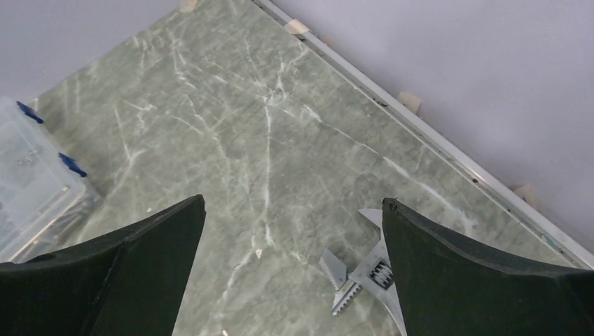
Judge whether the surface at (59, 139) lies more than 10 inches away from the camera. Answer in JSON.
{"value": true}
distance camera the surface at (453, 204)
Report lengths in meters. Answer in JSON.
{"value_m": 0.281}
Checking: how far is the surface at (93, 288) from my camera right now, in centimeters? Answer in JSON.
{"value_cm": 7.2}
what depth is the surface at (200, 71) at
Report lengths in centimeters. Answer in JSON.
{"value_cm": 40.3}
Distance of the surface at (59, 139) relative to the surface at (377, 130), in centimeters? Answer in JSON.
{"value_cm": 40.3}
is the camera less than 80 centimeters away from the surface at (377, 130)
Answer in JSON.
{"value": true}
